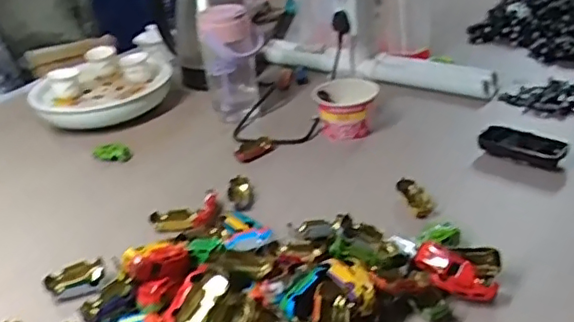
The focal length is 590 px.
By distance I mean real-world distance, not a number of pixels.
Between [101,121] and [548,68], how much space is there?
730mm

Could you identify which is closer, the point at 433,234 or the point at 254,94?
the point at 433,234

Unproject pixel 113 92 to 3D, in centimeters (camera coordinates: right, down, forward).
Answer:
(-31.2, -12.3, 105.1)

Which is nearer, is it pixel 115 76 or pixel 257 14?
pixel 115 76

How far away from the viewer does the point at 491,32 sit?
1.019 meters

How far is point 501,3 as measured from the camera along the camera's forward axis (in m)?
1.088

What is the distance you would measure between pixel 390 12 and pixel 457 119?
1.012ft

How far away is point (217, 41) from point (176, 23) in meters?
0.277

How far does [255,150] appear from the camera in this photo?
0.881m

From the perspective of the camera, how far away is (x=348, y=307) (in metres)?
0.531

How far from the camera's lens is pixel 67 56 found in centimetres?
228.7

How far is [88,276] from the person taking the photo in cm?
64.6

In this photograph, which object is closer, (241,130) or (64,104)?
(241,130)

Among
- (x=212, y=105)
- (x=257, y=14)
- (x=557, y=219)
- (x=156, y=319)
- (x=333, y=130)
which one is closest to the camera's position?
(x=156, y=319)

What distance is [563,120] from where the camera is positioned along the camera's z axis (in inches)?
30.48

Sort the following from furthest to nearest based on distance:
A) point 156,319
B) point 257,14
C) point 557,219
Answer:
point 257,14
point 557,219
point 156,319

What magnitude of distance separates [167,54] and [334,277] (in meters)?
0.754

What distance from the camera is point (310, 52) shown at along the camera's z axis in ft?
3.656

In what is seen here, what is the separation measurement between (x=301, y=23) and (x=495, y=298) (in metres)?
0.783

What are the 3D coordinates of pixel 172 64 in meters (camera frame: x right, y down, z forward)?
(-0.221, -0.187, 1.131)

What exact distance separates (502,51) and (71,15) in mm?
1962

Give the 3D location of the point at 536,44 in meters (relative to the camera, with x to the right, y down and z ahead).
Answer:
(0.401, -0.187, 0.940)

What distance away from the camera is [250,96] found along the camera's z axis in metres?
1.009
